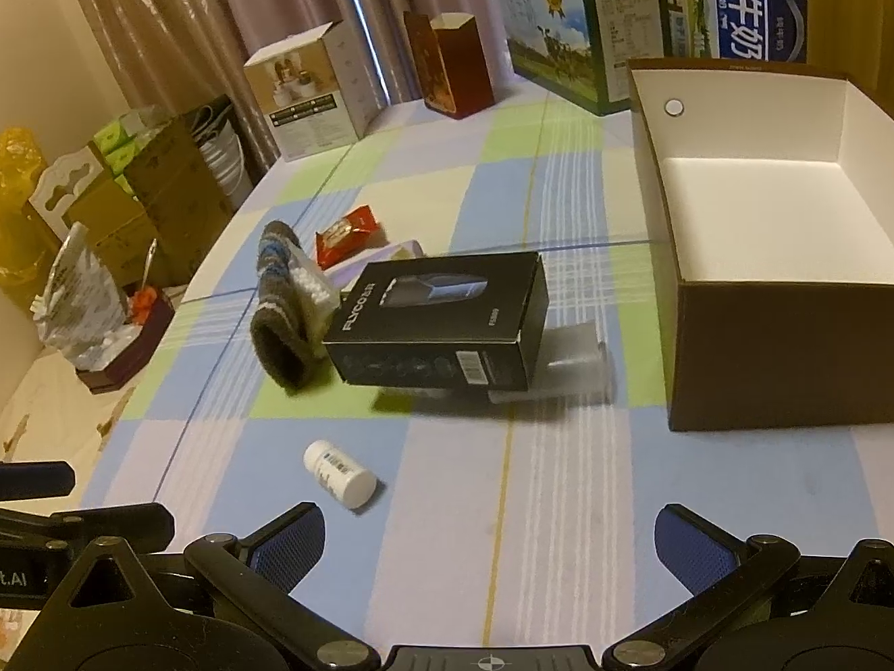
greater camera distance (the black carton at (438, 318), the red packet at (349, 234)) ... red packet
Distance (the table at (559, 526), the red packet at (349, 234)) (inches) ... 13.5
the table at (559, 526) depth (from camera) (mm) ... 266
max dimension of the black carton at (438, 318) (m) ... 0.132
